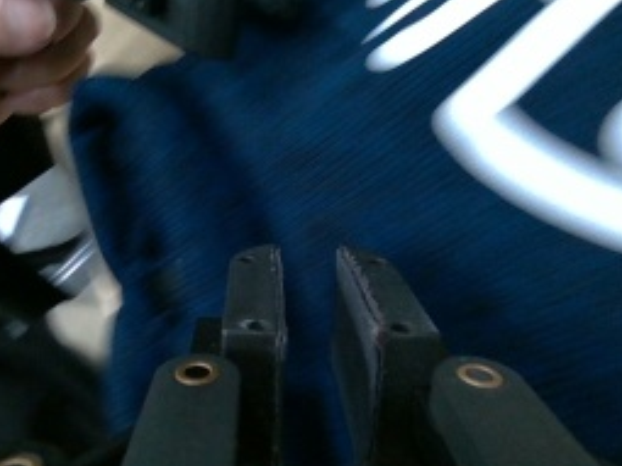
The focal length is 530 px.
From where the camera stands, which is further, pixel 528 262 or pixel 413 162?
pixel 413 162

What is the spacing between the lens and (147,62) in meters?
0.283

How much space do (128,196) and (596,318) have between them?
138 millimetres

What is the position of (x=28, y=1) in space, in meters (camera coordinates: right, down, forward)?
(-0.084, -0.069, 0.150)

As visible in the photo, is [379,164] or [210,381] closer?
[210,381]

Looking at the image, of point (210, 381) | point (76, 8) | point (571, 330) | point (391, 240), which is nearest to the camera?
point (210, 381)

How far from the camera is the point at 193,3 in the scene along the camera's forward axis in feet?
0.415

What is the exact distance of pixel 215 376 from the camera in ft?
0.214

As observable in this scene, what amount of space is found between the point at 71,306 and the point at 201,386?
1.041 ft

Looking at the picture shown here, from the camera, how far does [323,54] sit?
17.0cm

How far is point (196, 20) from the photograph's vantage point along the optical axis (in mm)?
128

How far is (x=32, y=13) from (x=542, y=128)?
0.467 feet

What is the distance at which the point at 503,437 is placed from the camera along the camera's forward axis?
5.6 cm

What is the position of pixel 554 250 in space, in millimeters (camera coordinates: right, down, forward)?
(44, 3, 102)

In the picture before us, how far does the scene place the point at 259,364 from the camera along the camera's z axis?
0.072 metres

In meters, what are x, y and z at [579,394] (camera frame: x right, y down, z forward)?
(0.046, 0.028, 0.095)

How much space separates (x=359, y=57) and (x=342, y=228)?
5.7 cm

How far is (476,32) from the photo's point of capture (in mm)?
140

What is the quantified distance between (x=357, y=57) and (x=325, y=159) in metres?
0.036

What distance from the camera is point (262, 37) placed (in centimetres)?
18.7

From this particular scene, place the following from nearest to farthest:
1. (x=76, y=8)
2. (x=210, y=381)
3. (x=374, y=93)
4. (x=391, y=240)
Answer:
1. (x=210, y=381)
2. (x=391, y=240)
3. (x=374, y=93)
4. (x=76, y=8)

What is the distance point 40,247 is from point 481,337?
4.537 ft

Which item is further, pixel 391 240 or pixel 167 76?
pixel 167 76
